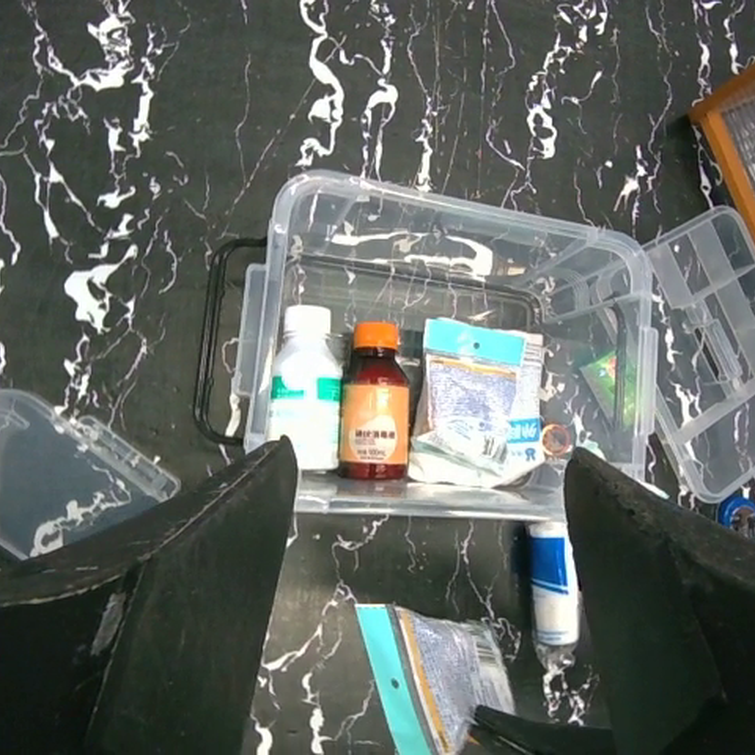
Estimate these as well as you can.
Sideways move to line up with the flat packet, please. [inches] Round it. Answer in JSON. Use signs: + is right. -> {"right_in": 1}
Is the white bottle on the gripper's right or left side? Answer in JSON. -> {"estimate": "left"}
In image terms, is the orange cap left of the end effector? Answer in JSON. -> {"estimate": true}
